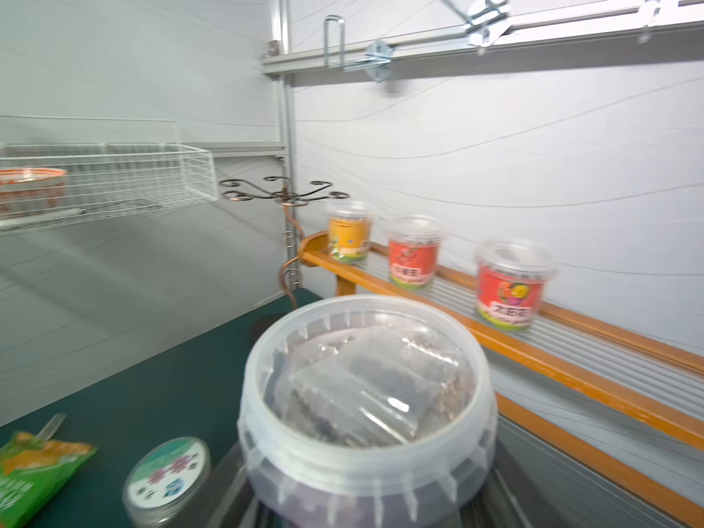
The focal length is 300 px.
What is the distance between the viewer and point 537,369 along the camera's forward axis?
0.24 m

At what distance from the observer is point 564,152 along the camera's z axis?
1.425 ft

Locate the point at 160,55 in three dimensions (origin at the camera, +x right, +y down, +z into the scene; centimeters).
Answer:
(-36.3, -37.1, 56.7)

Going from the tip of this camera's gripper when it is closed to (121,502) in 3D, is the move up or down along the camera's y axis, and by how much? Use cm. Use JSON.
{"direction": "down", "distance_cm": 24.9}

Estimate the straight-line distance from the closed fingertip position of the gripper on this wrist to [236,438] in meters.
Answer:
0.50

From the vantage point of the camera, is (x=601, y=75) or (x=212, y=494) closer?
(x=212, y=494)

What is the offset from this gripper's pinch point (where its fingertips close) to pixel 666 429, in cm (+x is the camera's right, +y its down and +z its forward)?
(21.1, 5.8, 10.1)

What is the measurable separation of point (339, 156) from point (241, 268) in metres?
0.38

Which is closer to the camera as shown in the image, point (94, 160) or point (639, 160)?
point (639, 160)

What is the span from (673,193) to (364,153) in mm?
538

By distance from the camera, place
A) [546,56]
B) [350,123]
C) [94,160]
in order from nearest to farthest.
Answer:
[546,56] < [94,160] < [350,123]

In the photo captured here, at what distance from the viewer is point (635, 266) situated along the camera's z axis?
1.345 feet

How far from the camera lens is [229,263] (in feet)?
2.55

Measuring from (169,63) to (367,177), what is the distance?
0.45 meters

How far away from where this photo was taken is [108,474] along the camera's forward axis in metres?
0.45

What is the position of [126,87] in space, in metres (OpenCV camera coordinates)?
(-0.407, -0.297, 0.541)

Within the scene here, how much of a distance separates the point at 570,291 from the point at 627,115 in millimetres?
249

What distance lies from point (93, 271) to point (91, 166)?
7.23 inches

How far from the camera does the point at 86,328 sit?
59.3 centimetres

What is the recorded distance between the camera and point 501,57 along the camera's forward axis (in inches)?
18.00

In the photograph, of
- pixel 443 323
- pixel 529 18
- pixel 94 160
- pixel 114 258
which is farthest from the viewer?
pixel 114 258

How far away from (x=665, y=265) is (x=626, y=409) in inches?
11.92

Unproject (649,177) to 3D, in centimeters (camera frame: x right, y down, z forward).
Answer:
(39.5, -10.6, 37.5)

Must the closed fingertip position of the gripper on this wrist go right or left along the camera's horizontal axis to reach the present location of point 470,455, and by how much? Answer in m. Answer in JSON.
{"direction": "right", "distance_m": 0.022}

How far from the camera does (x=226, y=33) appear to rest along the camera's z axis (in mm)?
638

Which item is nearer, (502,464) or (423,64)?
(502,464)

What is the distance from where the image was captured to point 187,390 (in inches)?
23.06
